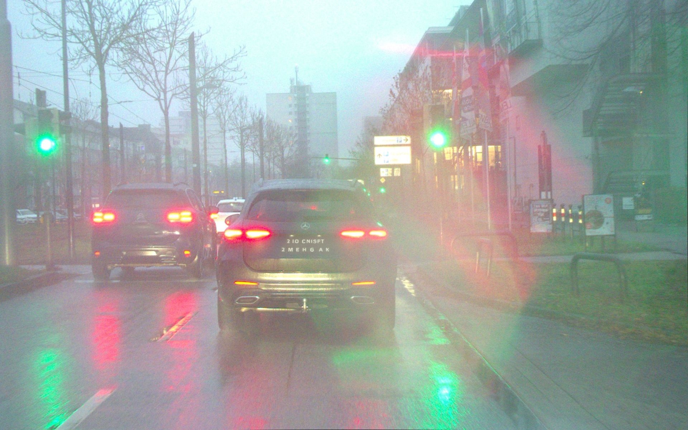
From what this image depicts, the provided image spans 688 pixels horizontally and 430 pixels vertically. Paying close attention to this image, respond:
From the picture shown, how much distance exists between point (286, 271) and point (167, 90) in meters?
35.3

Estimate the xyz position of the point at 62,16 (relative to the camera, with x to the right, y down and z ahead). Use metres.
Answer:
(-7.56, -5.22, 33.20)

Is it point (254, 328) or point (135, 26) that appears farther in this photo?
point (135, 26)

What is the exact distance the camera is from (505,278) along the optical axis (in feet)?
58.3

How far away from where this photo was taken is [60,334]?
512 inches

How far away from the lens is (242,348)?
11731mm

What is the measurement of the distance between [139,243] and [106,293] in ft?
3.23

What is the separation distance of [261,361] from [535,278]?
282 inches

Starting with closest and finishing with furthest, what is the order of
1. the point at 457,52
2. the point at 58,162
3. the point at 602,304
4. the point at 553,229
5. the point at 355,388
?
the point at 355,388
the point at 602,304
the point at 58,162
the point at 553,229
the point at 457,52

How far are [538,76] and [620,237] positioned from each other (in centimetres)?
4979

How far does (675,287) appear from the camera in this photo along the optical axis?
15.7 meters

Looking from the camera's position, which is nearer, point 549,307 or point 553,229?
point 549,307

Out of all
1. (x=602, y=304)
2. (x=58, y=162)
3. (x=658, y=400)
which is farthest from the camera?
(x=58, y=162)

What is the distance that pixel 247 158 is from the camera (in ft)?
39.0

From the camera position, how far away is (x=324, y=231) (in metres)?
11.9

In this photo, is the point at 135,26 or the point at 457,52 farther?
the point at 457,52

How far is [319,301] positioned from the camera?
1187 centimetres

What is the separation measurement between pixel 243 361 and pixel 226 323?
1.34ft

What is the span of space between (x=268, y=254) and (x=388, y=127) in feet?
181

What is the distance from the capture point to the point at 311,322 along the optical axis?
11805mm

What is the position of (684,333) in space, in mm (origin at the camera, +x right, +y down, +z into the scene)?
(3127, 1116, 11197)

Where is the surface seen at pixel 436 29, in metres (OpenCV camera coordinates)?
(5.09, -9.68, 66.10)

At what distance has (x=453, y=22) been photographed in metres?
65.8
